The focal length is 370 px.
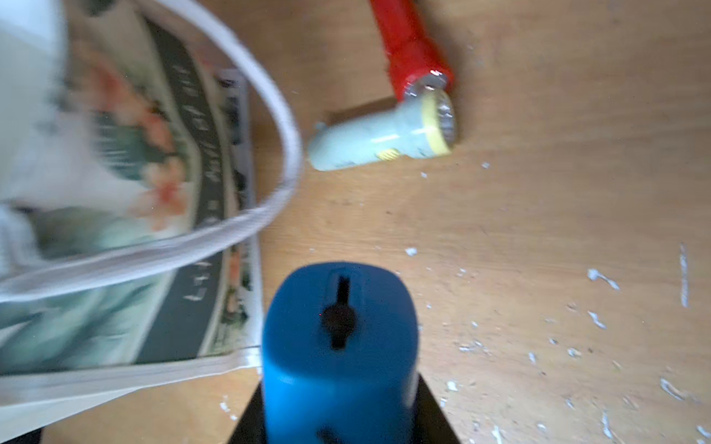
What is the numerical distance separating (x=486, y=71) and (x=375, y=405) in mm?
268

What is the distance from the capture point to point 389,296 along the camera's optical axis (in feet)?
0.263

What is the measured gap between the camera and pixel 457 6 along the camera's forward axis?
293 mm

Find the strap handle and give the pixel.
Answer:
(292, 158)

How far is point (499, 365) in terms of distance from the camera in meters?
0.262

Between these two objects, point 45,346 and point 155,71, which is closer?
point 45,346

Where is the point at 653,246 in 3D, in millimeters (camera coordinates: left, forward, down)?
(-172, 230, 12)

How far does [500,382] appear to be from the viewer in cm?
26.1

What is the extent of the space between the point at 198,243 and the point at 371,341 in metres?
0.159

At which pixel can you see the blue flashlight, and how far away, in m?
(339, 358), 0.069 m

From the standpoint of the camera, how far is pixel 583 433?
0.240 m

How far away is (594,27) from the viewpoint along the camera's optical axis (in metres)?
0.251

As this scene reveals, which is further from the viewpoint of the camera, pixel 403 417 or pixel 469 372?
pixel 469 372

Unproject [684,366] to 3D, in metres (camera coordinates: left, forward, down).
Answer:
(-0.177, 0.222, 0.071)

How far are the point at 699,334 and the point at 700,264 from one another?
0.114ft

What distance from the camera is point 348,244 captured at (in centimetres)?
31.9

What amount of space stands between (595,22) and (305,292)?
280 mm

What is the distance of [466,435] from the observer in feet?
0.878

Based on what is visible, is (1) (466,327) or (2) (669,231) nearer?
(2) (669,231)
